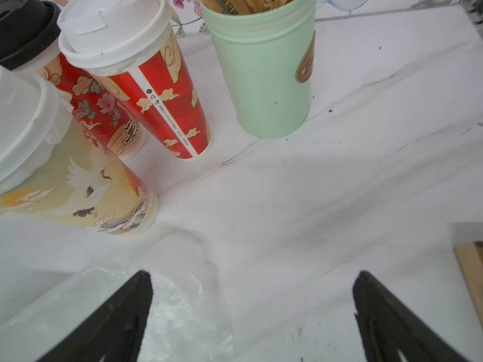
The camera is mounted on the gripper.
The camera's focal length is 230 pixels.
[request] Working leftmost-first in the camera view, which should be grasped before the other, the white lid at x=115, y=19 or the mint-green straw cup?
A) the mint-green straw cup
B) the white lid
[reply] B
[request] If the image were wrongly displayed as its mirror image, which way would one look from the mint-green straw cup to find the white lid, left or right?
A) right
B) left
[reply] A
